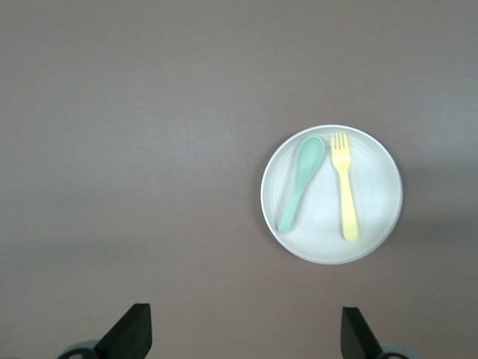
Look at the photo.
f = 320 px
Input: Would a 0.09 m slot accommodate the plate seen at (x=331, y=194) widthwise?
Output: No.
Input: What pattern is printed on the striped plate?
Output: None; the plate is plain white.
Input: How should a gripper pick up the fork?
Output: Grip it gently by the handle.
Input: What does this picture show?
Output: A mint-green spoon and a pale yellow fork lie on a white plate on a plain grey-brown surface, with two black gripper fingers at the bottom edge.
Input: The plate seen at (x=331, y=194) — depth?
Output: 0.485 m.
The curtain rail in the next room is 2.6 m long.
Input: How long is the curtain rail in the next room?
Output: 2.6 m
